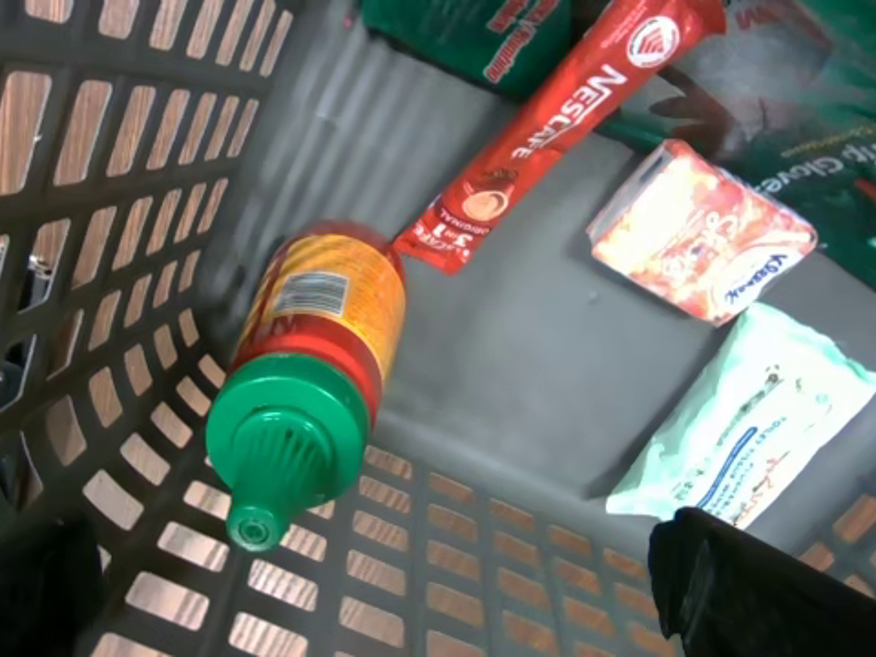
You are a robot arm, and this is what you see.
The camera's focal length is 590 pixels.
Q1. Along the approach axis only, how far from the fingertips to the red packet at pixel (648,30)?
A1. 0.122 m

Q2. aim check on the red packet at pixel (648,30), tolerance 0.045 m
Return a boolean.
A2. False

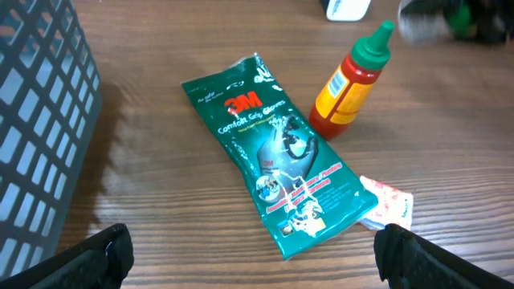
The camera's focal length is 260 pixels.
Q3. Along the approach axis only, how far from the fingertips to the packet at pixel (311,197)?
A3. 0.187 m

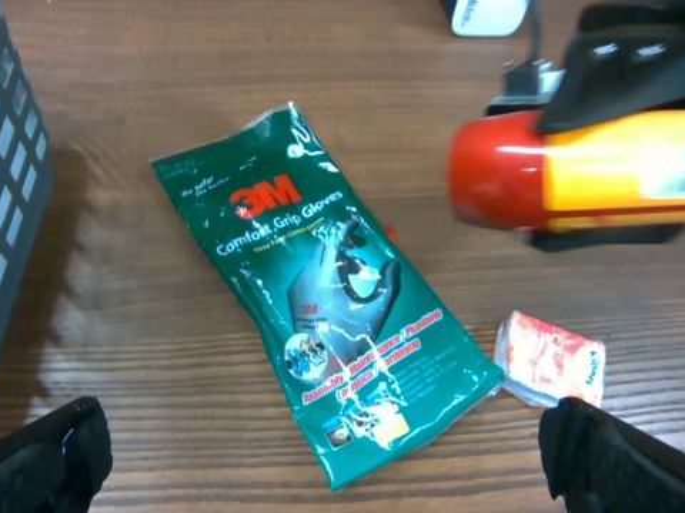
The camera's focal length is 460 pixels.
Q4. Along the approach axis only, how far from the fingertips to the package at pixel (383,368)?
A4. 0.179 m

